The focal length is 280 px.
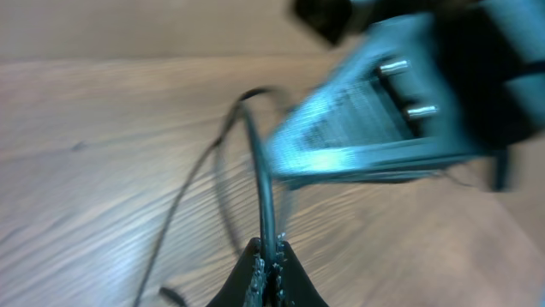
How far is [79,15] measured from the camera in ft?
1.312

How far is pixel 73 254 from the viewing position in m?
0.307

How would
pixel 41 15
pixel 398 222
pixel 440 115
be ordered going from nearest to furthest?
pixel 440 115, pixel 41 15, pixel 398 222

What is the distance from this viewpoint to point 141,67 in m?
0.496

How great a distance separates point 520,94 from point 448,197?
28.38 inches

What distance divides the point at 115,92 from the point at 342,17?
0.413 m

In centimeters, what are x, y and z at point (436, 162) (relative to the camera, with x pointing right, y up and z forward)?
(6.0, -0.3, 10.1)

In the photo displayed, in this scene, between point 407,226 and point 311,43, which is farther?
point 311,43

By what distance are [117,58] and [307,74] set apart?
43.4 centimetres

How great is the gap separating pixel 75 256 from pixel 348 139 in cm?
33.9

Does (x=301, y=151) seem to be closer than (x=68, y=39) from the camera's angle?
Yes

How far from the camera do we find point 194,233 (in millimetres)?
377

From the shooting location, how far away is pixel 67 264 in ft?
0.983

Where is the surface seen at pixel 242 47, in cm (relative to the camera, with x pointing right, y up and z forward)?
(-6.8, 23.8, 62.5)

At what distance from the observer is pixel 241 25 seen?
57.3cm

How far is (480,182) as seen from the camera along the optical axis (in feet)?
2.680

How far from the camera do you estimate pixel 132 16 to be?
0.442m

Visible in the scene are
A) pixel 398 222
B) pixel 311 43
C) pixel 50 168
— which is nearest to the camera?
pixel 50 168

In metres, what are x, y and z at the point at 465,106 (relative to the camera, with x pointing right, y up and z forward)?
(0.071, 0.017, 0.102)

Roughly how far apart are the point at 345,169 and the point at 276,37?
61.9 centimetres

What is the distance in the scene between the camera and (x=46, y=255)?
11.68 inches

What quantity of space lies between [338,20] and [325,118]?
74 mm

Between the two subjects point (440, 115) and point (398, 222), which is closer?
point (440, 115)
